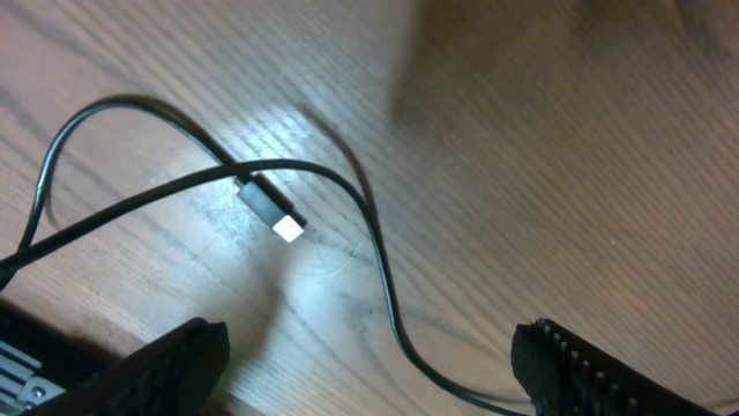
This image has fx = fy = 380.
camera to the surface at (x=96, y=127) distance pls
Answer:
198 mm
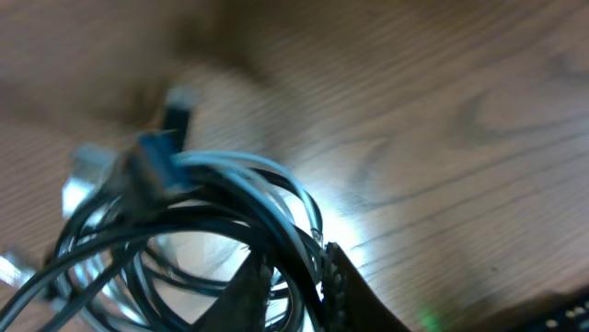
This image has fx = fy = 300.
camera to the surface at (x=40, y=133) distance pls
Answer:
192 mm
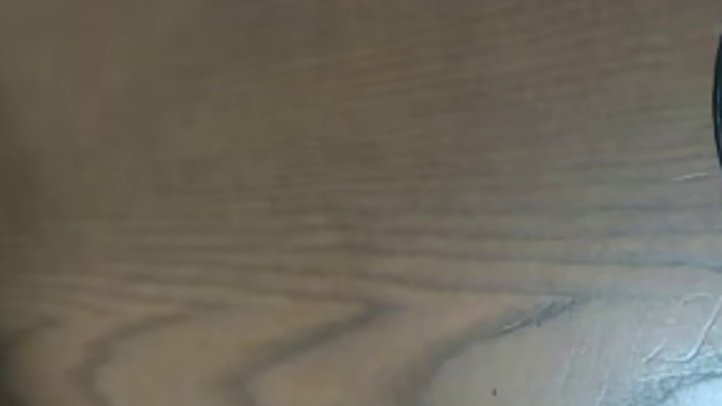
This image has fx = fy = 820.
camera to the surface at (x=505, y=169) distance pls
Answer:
288 mm
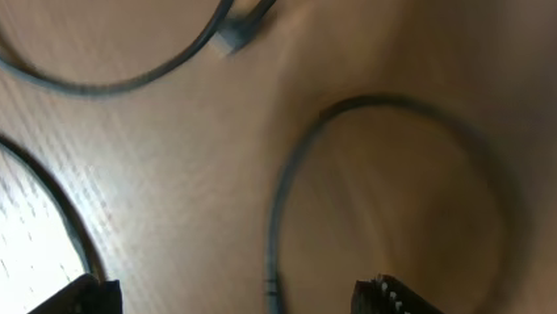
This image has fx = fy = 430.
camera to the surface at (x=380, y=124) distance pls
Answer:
221 mm
